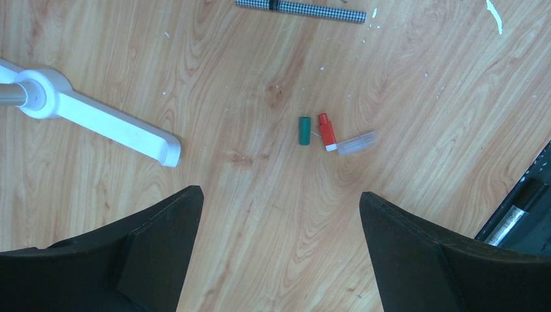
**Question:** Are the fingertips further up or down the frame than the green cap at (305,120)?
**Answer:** down

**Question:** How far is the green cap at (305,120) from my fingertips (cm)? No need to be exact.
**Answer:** 16

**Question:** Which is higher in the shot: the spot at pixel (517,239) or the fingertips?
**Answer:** the fingertips

